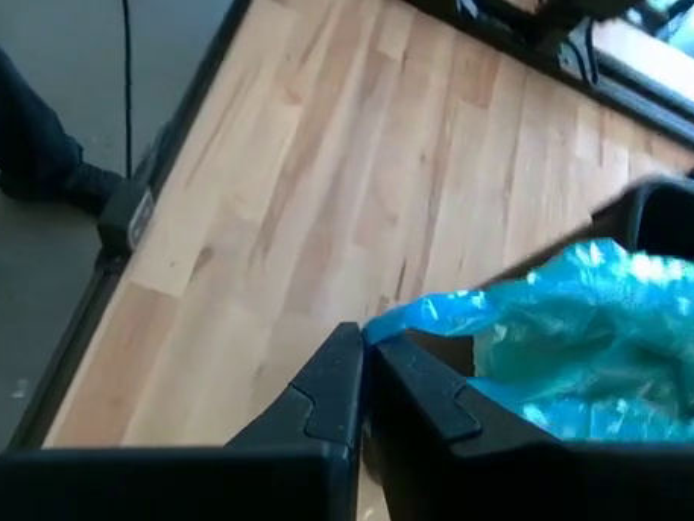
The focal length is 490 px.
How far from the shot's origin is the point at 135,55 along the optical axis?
4.284 feet

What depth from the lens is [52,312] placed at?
1.050m

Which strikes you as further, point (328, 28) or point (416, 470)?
point (328, 28)

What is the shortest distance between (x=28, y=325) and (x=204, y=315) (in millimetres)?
834

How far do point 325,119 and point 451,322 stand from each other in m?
0.454

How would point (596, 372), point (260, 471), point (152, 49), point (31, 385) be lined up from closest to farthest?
1. point (260, 471)
2. point (596, 372)
3. point (31, 385)
4. point (152, 49)

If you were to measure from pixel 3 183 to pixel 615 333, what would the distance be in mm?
1281

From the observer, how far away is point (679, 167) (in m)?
0.728

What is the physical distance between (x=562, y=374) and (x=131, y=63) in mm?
1444

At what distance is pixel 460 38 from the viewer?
650 mm

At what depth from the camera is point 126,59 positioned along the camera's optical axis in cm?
128.3

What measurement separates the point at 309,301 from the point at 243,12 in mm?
334

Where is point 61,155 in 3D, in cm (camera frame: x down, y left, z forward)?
(-21.3, 58.0, 96.1)

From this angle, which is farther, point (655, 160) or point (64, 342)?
point (655, 160)

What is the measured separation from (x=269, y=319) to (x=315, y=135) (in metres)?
0.205

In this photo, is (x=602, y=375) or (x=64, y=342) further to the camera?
(x=64, y=342)

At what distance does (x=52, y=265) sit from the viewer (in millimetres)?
1080

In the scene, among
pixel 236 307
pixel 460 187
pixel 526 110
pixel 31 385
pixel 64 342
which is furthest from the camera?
pixel 31 385

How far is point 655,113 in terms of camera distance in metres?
0.727

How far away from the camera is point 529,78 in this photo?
26.50 inches

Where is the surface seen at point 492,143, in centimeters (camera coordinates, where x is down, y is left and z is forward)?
(-14.3, -17.7, 61.0)

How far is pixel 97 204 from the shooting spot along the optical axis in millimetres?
1122

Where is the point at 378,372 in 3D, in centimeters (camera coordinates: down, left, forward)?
(2.0, -0.5, 8.6)
